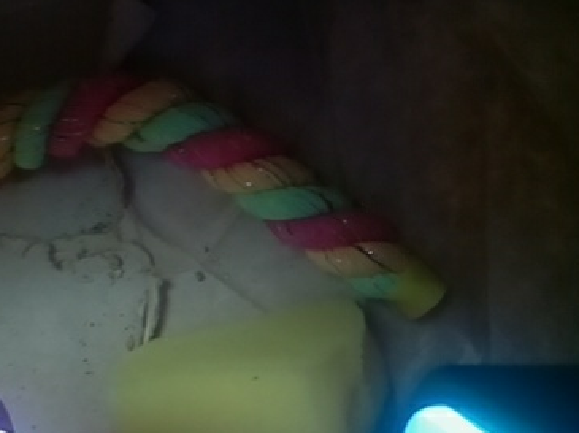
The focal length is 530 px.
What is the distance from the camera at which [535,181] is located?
146 millimetres

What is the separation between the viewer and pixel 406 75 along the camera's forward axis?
5.83 inches

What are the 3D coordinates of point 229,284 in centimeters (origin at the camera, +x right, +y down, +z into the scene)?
(-1.6, 1.9, 14.4)

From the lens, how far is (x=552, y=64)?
148 millimetres

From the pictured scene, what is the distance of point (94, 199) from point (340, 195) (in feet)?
0.23

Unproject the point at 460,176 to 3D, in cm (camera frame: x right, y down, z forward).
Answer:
(4.5, -1.0, 14.6)

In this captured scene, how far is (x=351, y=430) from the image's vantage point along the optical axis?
0.11 m

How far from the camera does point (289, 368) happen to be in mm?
112

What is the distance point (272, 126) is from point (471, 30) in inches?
2.34

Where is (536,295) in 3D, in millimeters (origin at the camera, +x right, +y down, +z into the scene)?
(63, 20, 143)

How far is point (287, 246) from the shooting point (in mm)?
146

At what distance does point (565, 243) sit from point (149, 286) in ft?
0.36

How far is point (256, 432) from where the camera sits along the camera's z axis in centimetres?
11.1

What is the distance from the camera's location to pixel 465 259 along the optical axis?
0.471 ft

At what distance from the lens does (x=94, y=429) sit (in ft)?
0.45

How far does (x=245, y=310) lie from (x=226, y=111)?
54mm

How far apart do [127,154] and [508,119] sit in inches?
4.06

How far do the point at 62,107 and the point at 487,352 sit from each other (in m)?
0.12
